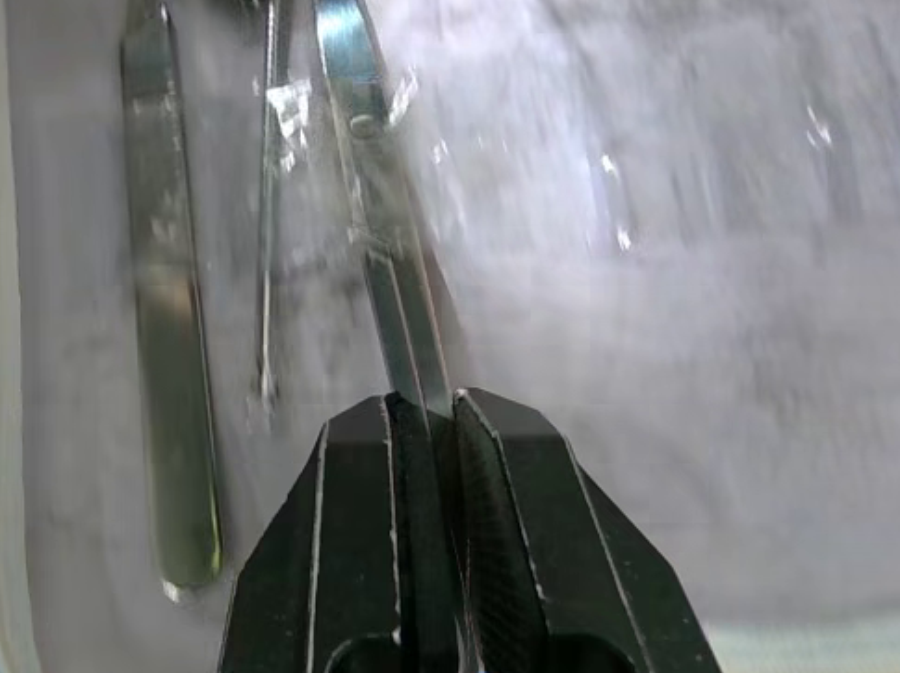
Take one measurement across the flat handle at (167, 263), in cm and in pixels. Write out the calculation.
Actual span ≈ 1.0 cm
Opposite edges: (131, 266), (196, 261)
Apparent span = √((196 − 131)² + (266 − 261)²) = 65 px
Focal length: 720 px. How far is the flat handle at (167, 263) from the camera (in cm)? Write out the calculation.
Distance = focal length × actual span ÷ apparent span = 720 × 1.0 ÷ 65 = 11.1 cm
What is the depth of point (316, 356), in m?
0.110
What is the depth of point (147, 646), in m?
0.104
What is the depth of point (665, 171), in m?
0.117
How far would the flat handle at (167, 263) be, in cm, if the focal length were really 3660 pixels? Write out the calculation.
Distance = focal length × actual span ÷ apparent span = 3660 × 1.0 ÷ 65 = 56.3 cm
